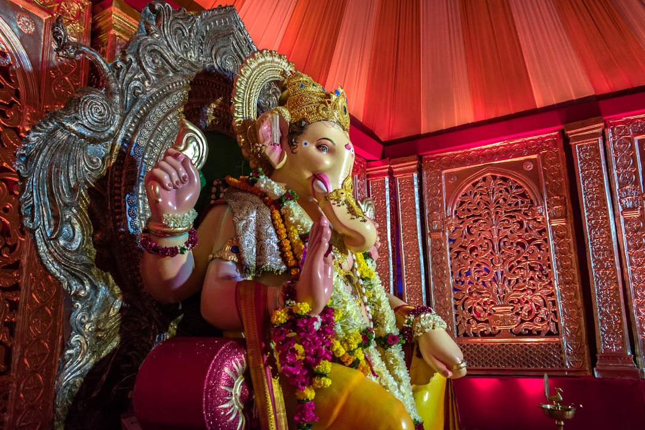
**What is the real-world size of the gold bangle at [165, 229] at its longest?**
approx. 0.19 metres

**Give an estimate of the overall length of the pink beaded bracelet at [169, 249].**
approx. 0.25 metres

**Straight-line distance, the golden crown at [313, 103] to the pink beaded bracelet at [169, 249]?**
approx. 1.23 metres

